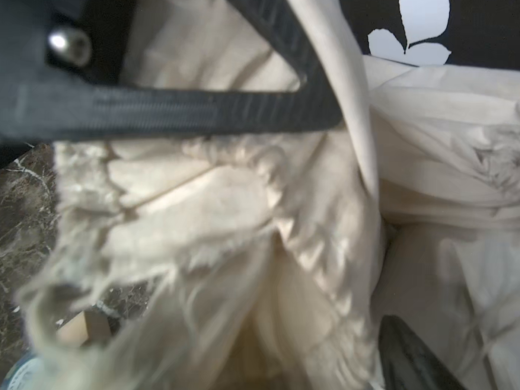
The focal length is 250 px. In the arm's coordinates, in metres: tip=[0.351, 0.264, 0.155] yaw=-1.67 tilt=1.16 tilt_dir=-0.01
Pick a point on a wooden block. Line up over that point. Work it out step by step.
Wooden block: at (86, 329)
Going straight down, the gripper lands at: (324, 364)
Offset right in the picture ~ -0.211 m
Offset up in the picture ~ 0.026 m
Picture right, in the arm's axes = (cos(yaw), sin(yaw)) = (cos(-1.67), sin(-1.67)) = (-0.099, -0.995)
Picture up, in the arm's axes = (-sin(yaw), cos(yaw)) = (0.995, -0.099)
Move = offset right * picture right + offset up * picture up = -0.211 * (-0.099, -0.995) + 0.026 * (0.995, -0.099) = (0.047, 0.207) m
Goal = tip + move = (0.351, 0.264) + (0.047, 0.207) = (0.398, 0.471) m
Distance to move = sqrt(0.047**2 + 0.207**2) = 0.212 m
Lined up before moving (within 0.02 m)? 0.212 >= 0.02, so no
